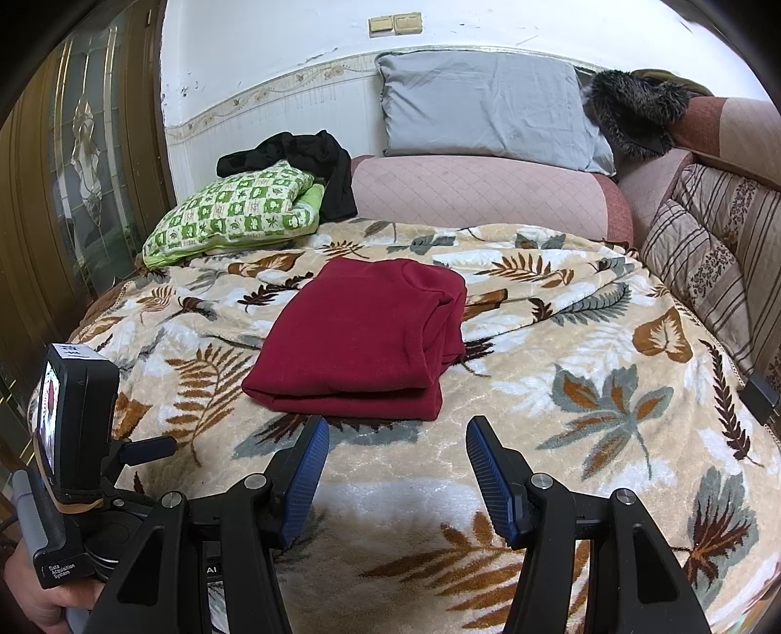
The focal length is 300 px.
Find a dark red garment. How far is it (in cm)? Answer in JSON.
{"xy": [364, 342], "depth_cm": 25.9}
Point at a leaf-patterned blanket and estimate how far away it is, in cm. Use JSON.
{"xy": [586, 368], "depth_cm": 28.1}
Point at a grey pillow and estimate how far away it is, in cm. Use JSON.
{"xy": [445, 102], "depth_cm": 59.0}
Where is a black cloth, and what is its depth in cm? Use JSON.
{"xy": [318, 155], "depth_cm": 65.6}
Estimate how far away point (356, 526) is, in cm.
17.8
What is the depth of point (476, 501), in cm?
18.6
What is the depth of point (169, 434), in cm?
24.6
